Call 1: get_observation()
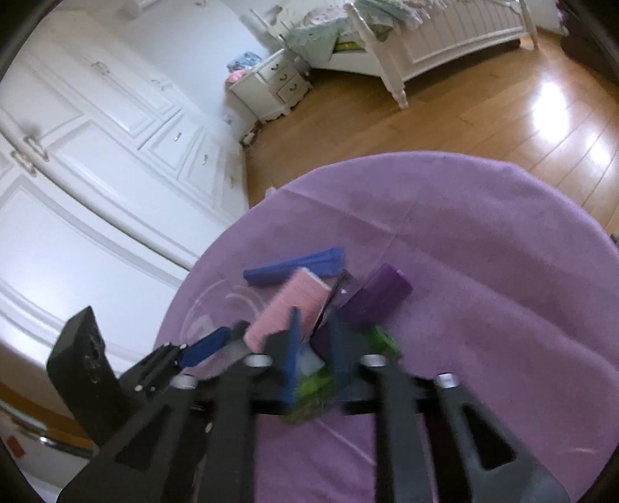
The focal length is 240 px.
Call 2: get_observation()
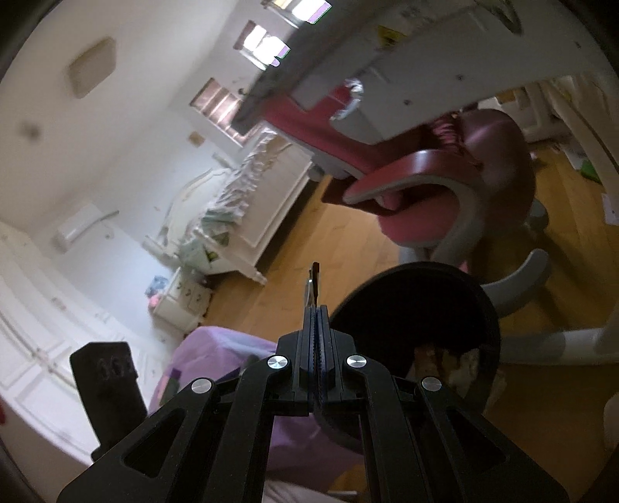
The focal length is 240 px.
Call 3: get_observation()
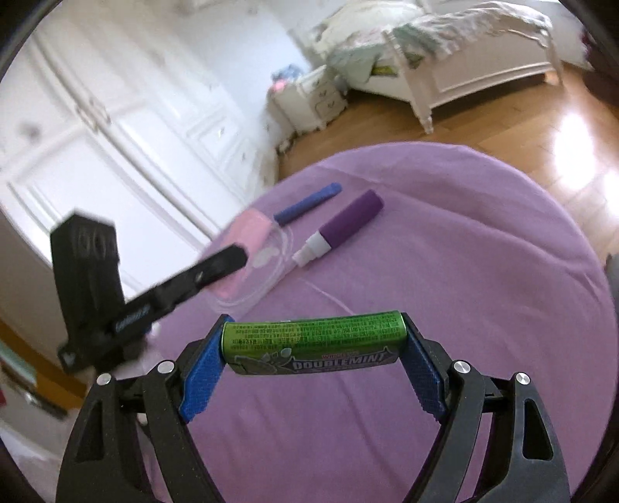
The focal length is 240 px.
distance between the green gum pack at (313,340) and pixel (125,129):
0.927 meters.
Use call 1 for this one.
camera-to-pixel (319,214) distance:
0.239 meters.
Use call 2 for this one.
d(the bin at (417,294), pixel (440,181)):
0.213 meters.
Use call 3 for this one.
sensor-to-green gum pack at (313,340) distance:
0.099 meters.
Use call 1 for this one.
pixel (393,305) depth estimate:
0.144 meters.
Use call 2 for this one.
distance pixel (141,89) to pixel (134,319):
3.553 meters.
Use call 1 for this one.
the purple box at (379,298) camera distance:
0.143 meters.
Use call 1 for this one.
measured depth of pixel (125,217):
0.545 meters.
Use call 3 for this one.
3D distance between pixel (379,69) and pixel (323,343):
1.977 meters.
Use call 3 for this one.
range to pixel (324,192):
0.310 meters.
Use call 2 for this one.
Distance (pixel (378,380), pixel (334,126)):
0.312 meters.
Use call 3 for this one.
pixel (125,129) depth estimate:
0.548 meters.
